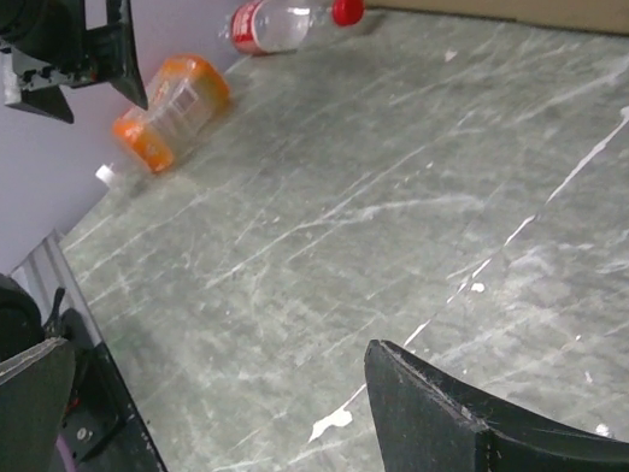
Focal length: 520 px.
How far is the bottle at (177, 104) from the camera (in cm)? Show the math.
Actual size ≈ 14.4 cm
Edges: (132, 155), (213, 66)
Apparent size = √((213 − 132)² + (155 − 66)²) = 120 px
Distance = focal length × actual size ÷ apparent size = 520 × 14.4 ÷ 120 = 62.4 cm
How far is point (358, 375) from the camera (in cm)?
36.1
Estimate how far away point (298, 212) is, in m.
0.49
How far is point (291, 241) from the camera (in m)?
0.47
